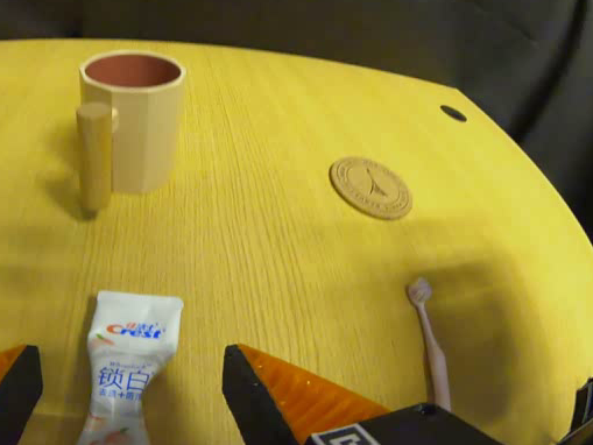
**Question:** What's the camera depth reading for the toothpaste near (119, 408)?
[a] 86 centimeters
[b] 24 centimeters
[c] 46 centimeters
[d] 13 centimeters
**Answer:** [d]

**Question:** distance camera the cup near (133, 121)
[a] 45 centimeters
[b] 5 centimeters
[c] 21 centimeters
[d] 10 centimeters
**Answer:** [c]

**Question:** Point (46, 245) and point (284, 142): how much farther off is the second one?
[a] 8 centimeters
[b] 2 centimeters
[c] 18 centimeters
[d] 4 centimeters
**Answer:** [c]

